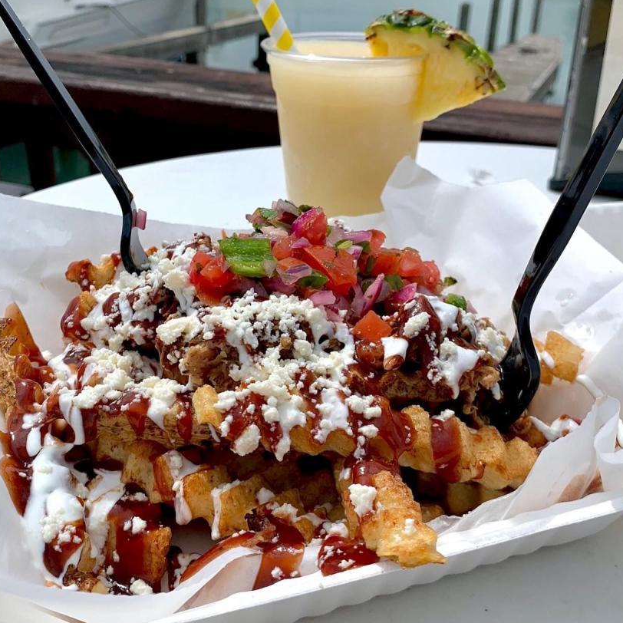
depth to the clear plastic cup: 61.6 cm
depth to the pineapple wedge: 60.3 cm
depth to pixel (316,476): 43.3 cm
